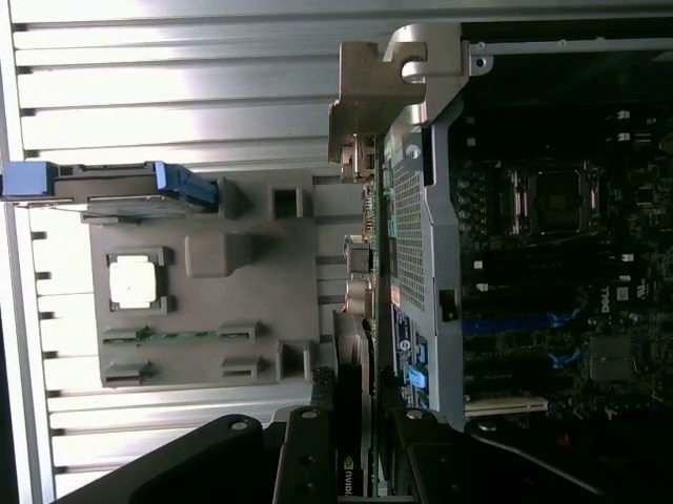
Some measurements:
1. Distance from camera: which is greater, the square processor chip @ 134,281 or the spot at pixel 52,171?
The square processor chip @ 134,281 is further.
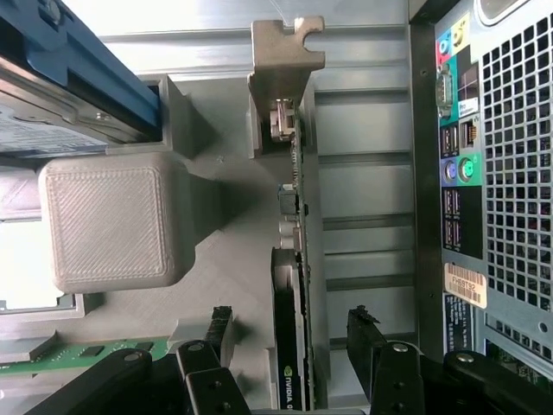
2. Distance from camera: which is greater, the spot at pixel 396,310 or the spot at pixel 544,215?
The spot at pixel 396,310 is further.
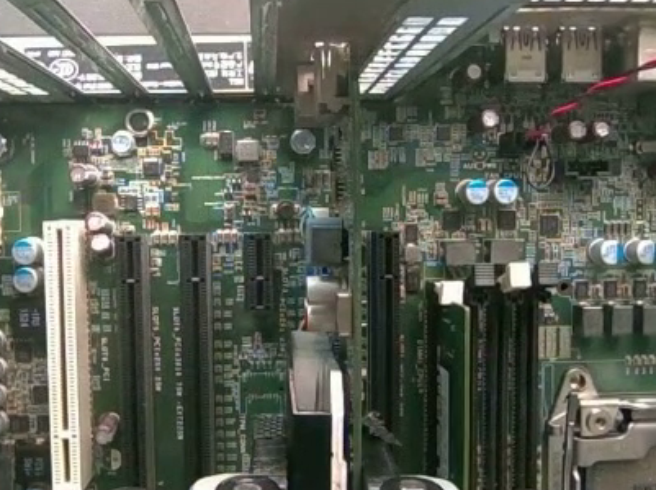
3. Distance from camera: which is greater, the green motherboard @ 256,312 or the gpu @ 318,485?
The green motherboard is further.
